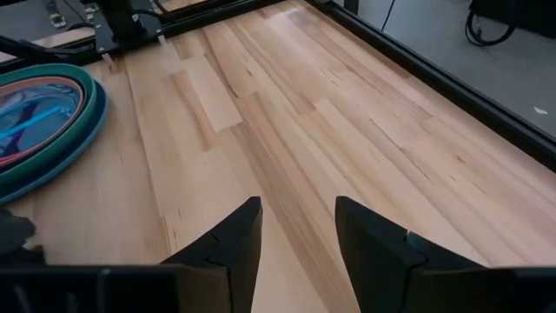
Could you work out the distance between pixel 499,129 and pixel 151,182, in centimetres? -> 41.5cm
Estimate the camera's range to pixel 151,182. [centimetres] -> 33.7cm
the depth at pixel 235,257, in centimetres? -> 6.1cm
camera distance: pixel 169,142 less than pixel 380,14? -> yes
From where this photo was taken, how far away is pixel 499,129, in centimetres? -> 32.5cm
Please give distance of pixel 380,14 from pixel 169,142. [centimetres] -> 226.5cm
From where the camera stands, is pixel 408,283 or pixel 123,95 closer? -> pixel 408,283
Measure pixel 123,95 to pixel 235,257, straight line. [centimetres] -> 47.8cm
